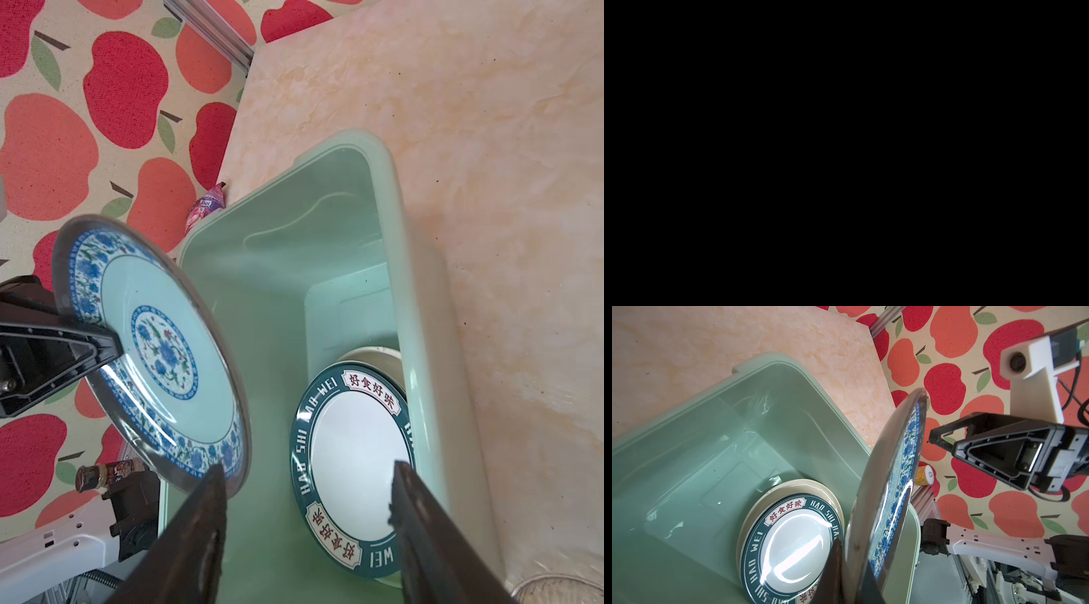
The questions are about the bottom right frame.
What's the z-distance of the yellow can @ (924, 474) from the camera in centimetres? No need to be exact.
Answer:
67 centimetres
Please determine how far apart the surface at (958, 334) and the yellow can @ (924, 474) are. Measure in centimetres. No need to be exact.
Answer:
49 centimetres
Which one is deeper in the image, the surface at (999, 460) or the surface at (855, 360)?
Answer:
The surface at (855, 360)
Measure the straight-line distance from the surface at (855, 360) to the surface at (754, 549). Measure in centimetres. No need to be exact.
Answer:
61 centimetres
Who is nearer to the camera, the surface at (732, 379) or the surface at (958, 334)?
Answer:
The surface at (732, 379)
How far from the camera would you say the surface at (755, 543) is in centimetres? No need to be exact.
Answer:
26 centimetres
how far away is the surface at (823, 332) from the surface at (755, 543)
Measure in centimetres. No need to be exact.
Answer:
57 centimetres
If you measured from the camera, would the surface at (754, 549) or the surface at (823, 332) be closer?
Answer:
The surface at (754, 549)
